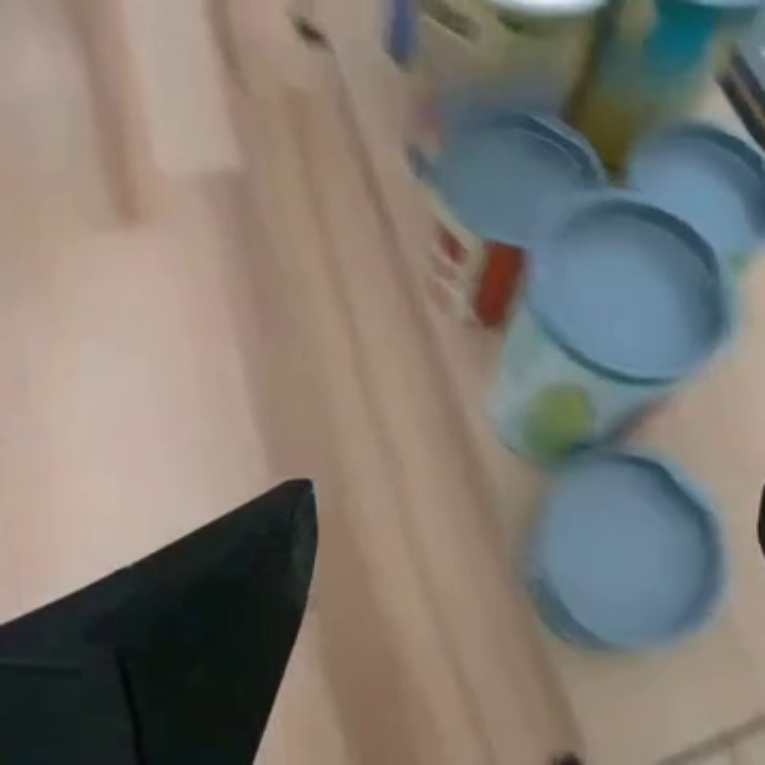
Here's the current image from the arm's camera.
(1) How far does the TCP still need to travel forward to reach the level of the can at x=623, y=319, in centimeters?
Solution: 9.9 cm
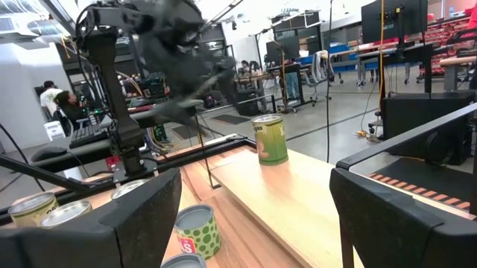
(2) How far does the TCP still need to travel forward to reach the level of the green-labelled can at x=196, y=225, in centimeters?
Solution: 19.0 cm
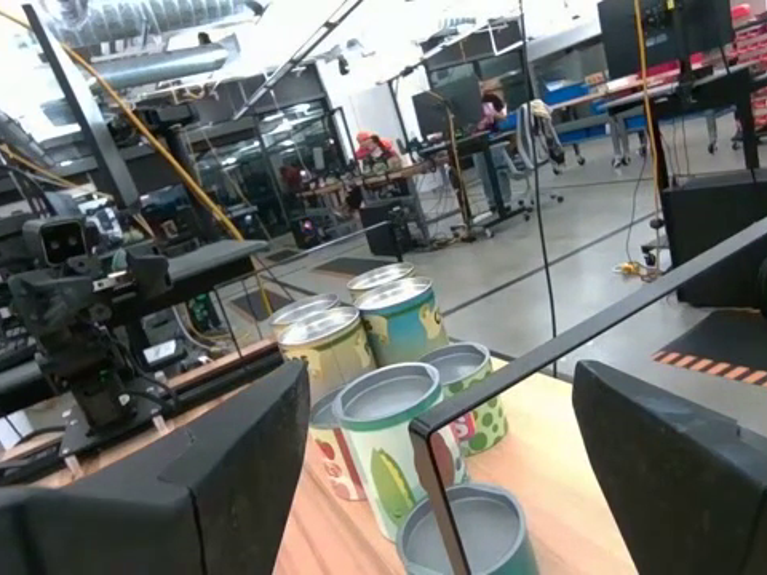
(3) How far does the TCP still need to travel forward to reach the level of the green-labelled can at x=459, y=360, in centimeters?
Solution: 23.7 cm
